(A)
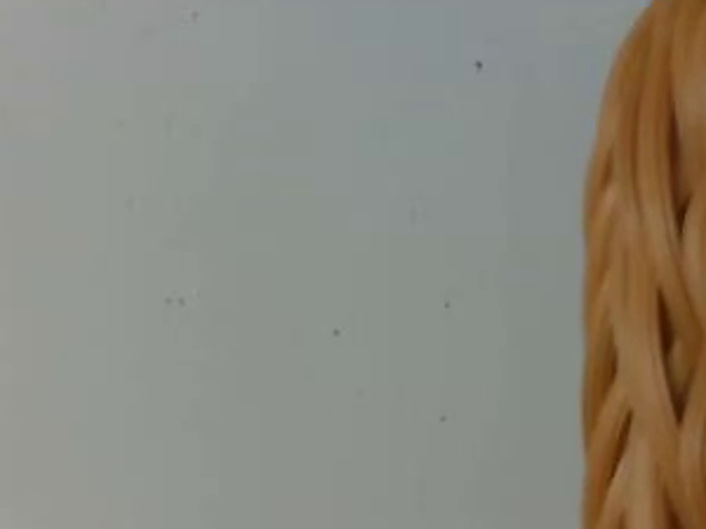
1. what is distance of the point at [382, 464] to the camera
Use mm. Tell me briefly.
Approximately 297 millimeters.
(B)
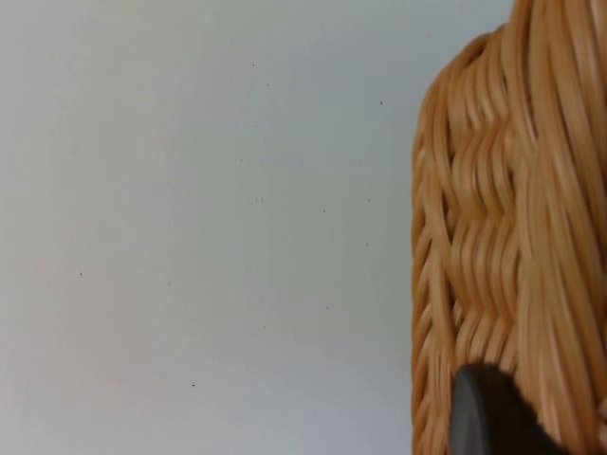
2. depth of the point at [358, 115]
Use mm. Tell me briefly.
307 millimeters, roughly.
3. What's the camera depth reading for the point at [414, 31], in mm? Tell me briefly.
Approximately 322 millimeters.
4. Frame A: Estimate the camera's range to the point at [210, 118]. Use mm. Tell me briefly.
I'd estimate 289 millimeters.
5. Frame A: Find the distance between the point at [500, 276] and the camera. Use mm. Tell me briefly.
About 314 millimeters from the camera.
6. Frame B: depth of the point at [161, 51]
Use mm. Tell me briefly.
267 millimeters.
